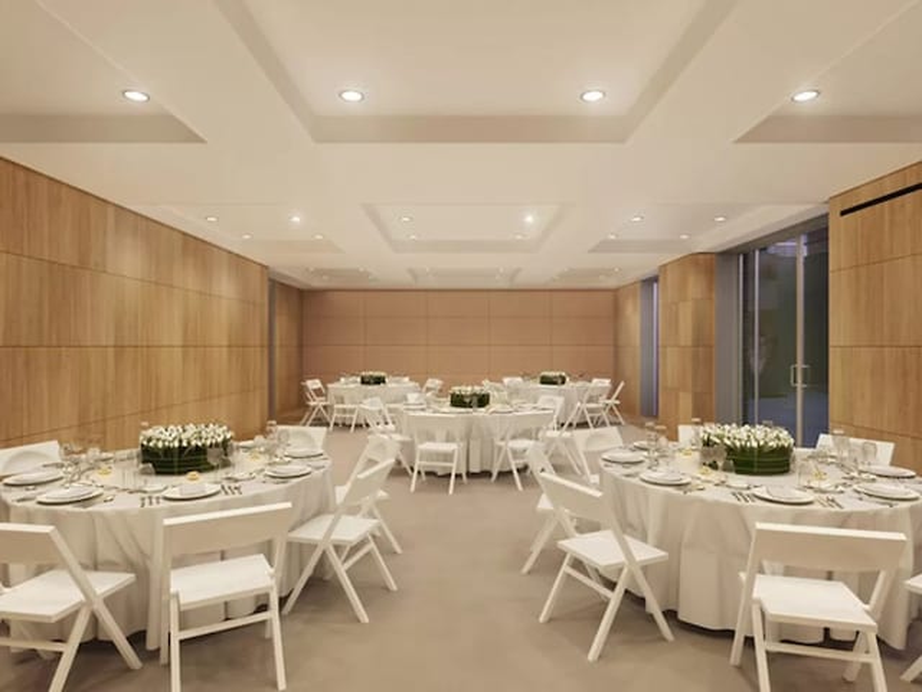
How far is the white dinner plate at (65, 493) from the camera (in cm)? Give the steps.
Endpoints: (35, 501), (102, 490)
Physical size ≈ 34.0 cm
Apparent size = √((102 - 35)² + (501 - 490)²) = 68 px
Focal length ≈ 560 px
Depth = focal length × physical size / apparent size = 560 × 34.0 / 68 = 280.0 cm
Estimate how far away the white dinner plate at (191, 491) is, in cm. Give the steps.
Endpoints: (161, 494), (221, 487)
Physical size ≈ 30.8 cm
Apparent size = √((221 - 161)² + (494 - 487)²) = 60 px
Depth = focal length × physical size / apparent size = 560 × 30.8 / 60 = 287.5 cm
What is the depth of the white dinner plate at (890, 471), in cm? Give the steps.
Endpoints: (865, 469), (916, 475)
Physical size ≈ 30.3 cm
Apparent size = √((916 - 865)² + (475 - 469)²) = 51 px
Depth = focal length × physical size / apparent size = 560 × 30.3 / 51 = 332.7 cm
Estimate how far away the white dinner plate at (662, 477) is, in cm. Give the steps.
Endpoints: (639, 475), (691, 480)
Physical size ≈ 29.6 cm
Apparent size = √((691 - 639)² + (480 - 475)²) = 52 px
Depth = focal length × physical size / apparent size = 560 × 29.6 / 52 = 318.8 cm
